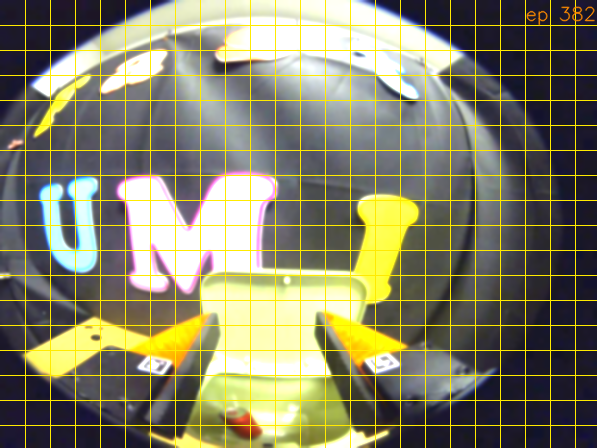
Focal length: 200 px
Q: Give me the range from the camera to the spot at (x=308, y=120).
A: 13.8 in
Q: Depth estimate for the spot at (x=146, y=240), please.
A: 13.1 in
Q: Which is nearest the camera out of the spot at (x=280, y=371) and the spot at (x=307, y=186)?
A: the spot at (x=280, y=371)
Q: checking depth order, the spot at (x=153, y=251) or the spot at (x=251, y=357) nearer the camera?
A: the spot at (x=251, y=357)
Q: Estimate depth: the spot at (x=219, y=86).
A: 12.1 in
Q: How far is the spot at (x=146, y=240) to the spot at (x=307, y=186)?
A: 14.3 in
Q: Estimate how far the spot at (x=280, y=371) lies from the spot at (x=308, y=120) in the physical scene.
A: 19.5 in
